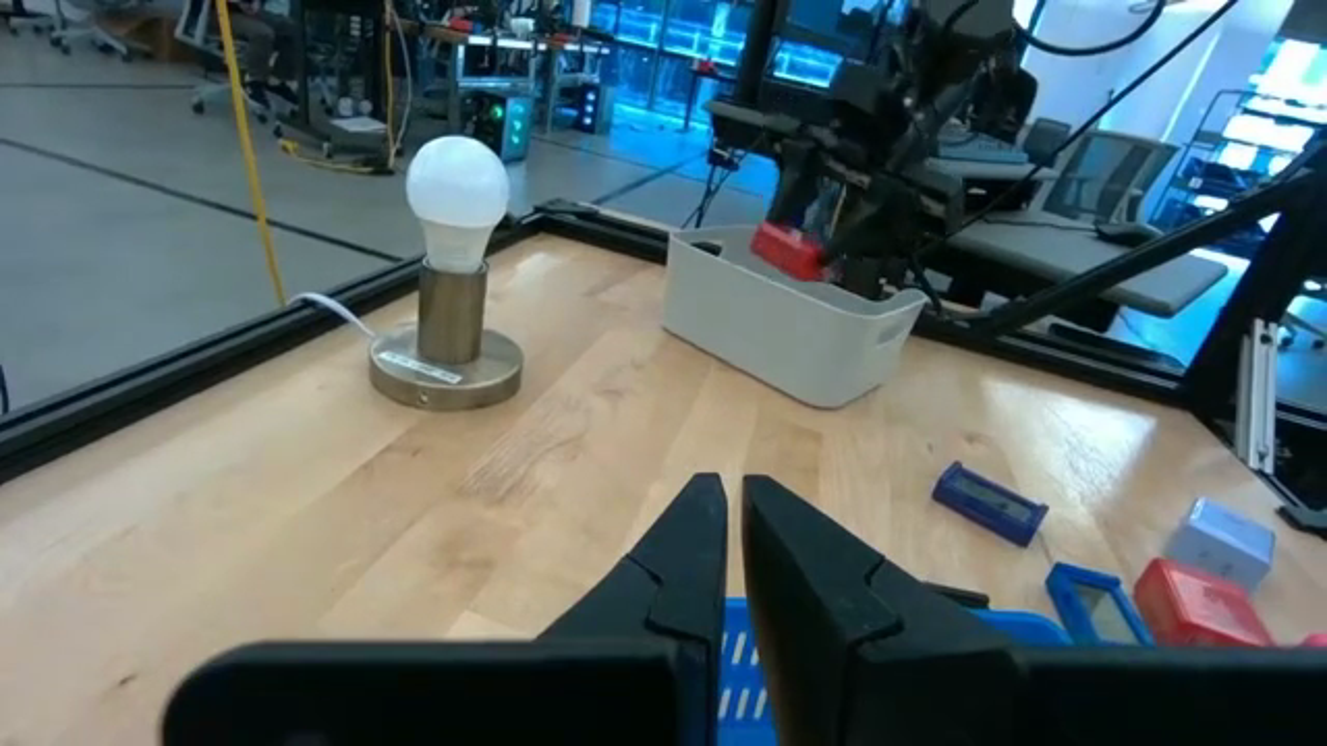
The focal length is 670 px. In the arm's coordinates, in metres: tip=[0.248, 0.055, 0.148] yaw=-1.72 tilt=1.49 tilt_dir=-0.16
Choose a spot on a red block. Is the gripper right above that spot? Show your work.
Red block: at (1195, 608)
Going straight down, the gripper lands: below the image
Offset right in the image ≈ 0.285 m
Offset up in the image ≈ 0.168 m
Image right, in the arm's axes = (cos(yaw), sin(yaw)) = (cos(-1.72), sin(-1.72)) = (-0.149, -0.989)
Image up, in the arm's axes = (-sin(yaw), cos(yaw)) = (0.989, -0.149)
Move = offset right * image right + offset up * image up = 0.285 * (-0.149, -0.989) + 0.168 * (0.989, -0.149) = (0.124, -0.307) m
New position = tip + move = (0.248, 0.055) + (0.124, -0.307) = (0.372, -0.252) m
Length of the move = sqrt(0.124^2 + (-0.307)^2) = 0.331 m
Lined up (within 0.02 m)? 0.331 >= 0.02, so no
